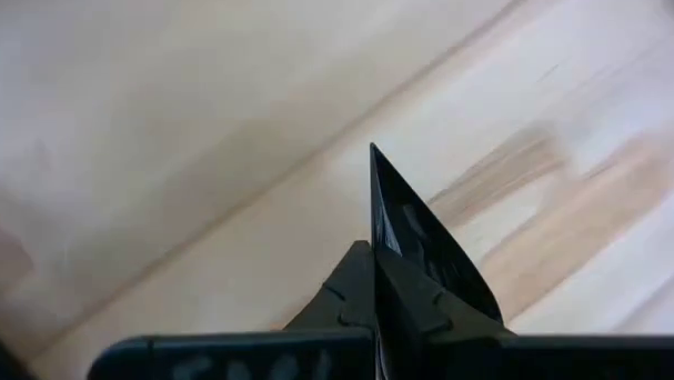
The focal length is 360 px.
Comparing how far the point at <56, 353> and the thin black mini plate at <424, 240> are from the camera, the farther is the point at <56, 353>.
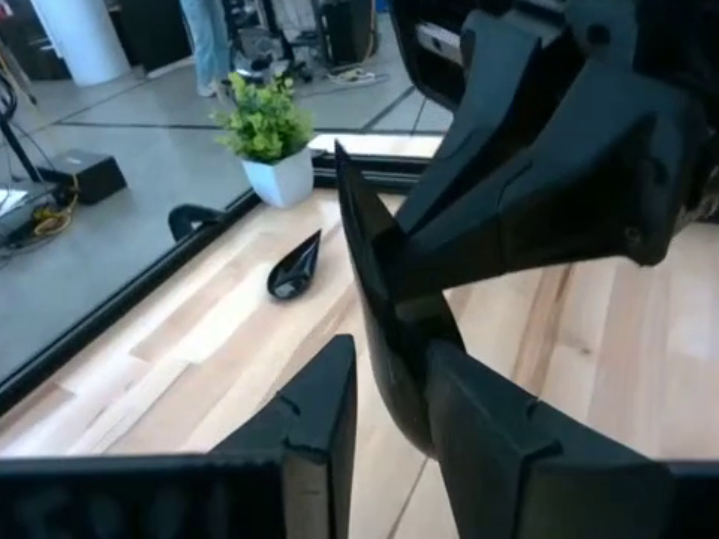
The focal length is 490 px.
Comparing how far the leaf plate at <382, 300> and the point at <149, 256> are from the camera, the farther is the point at <149, 256>.
